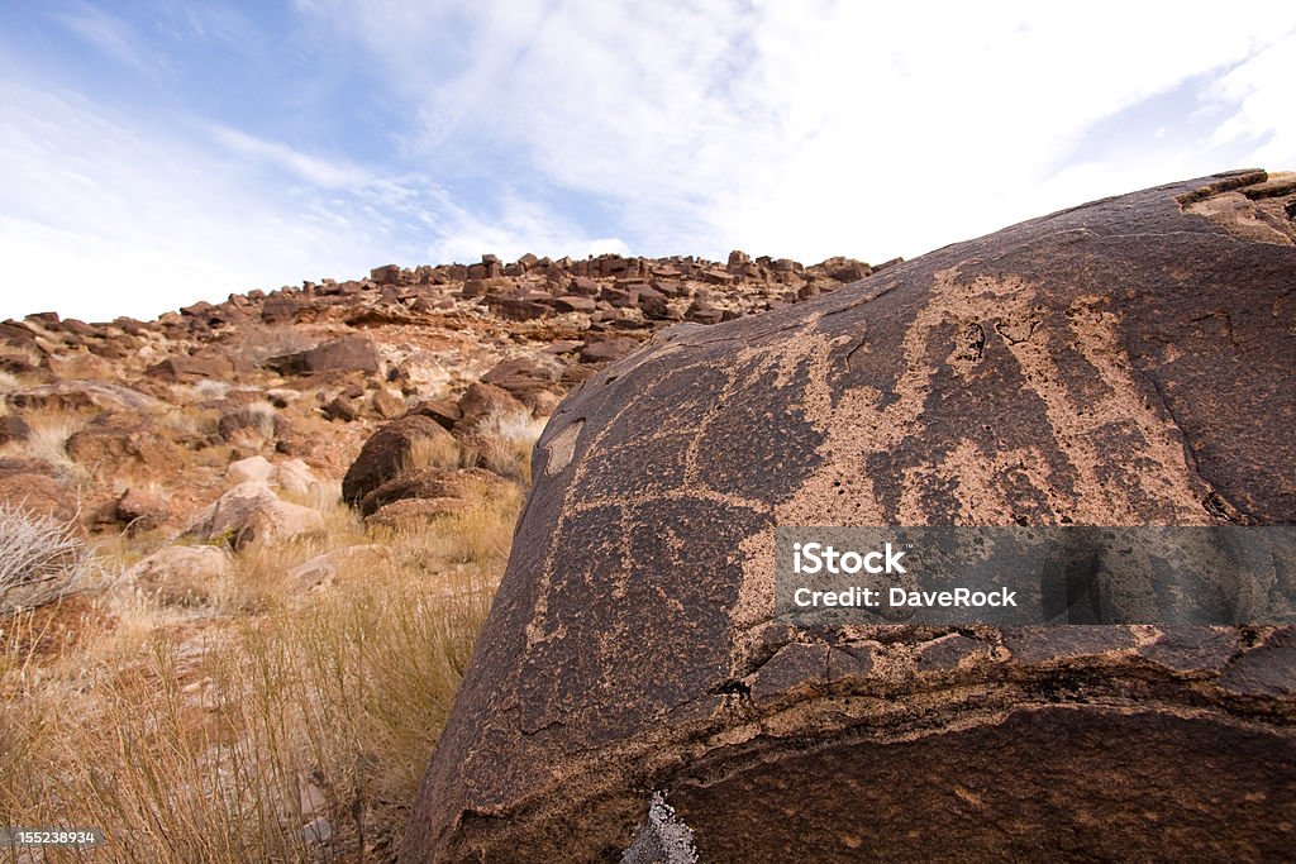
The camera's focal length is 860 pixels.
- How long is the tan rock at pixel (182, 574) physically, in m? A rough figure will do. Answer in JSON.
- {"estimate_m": 0.5}
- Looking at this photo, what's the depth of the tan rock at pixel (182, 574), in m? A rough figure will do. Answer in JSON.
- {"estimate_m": 4.0}
